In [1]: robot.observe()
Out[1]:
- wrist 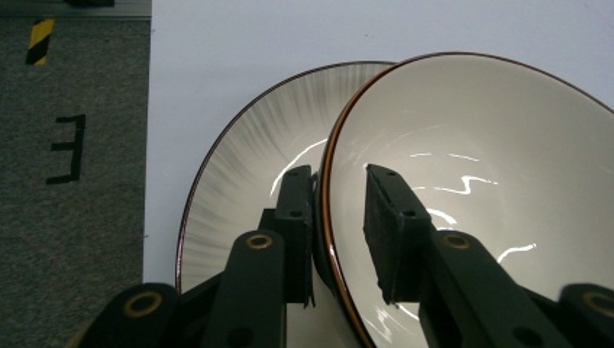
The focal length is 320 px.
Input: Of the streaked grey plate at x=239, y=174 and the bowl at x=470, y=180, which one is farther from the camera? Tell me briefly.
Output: That would be the bowl.
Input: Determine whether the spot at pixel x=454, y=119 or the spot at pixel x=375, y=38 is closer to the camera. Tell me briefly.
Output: The spot at pixel x=454, y=119, I think.
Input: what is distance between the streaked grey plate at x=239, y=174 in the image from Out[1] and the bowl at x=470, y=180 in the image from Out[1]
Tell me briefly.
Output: I'd say 112 mm.
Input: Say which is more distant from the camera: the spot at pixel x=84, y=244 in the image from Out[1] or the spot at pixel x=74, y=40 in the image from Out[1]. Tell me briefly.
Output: I'd go with the spot at pixel x=74, y=40 in the image from Out[1].
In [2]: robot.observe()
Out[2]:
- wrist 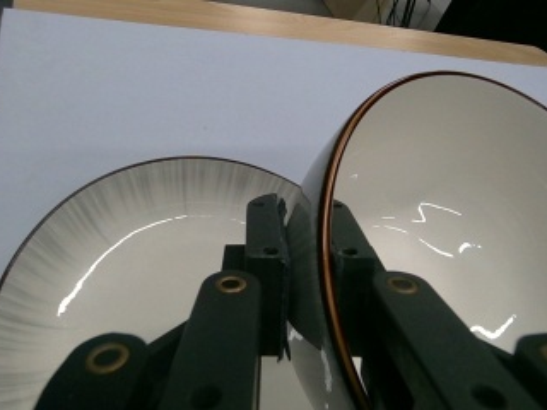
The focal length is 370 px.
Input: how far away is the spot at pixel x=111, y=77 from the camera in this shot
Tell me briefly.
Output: Somewhere near 269 mm.
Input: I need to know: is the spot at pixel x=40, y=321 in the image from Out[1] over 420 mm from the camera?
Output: Yes.
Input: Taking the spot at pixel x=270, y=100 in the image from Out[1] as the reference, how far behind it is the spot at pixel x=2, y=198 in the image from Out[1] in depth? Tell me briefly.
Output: 560 mm, approximately.
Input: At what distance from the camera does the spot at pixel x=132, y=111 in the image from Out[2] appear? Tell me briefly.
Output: Roughly 256 mm.
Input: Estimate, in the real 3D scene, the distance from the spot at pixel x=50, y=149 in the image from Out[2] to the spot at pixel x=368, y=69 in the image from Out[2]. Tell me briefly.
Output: Around 314 mm.
